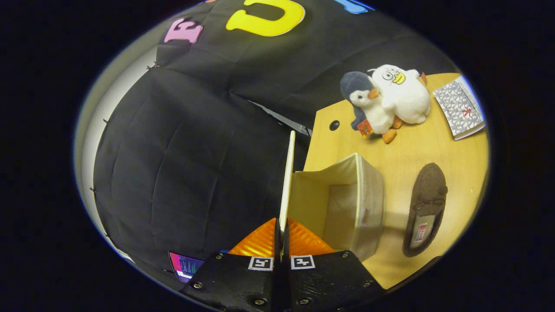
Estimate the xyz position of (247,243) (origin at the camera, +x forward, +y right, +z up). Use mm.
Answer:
(90, -26, -72)

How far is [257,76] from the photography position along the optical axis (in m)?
0.628

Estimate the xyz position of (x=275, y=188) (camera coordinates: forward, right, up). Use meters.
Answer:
(0.941, -0.037, -0.205)

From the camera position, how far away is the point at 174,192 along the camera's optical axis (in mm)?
637

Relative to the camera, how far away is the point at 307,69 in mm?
512

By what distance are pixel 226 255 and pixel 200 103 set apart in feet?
3.110

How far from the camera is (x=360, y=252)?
7.08 inches

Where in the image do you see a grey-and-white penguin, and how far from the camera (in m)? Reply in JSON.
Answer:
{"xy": [368, 106], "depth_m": 0.273}

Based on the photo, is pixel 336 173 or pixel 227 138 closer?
pixel 336 173

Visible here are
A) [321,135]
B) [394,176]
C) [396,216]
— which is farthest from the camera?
[321,135]

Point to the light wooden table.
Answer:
(416, 147)

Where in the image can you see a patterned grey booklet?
[460,106]

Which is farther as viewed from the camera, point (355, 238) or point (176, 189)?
point (176, 189)

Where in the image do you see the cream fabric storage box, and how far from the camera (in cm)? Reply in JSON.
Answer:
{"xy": [347, 203], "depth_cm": 37.2}

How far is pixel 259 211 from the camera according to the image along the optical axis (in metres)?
0.881

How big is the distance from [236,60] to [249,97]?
33.7 cm

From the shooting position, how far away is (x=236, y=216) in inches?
31.99

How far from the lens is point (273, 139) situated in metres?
0.938

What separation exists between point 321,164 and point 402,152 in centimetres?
32.7

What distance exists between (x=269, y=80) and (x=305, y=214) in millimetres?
737

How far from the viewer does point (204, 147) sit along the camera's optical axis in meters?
0.749

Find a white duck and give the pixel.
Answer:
[403, 93]
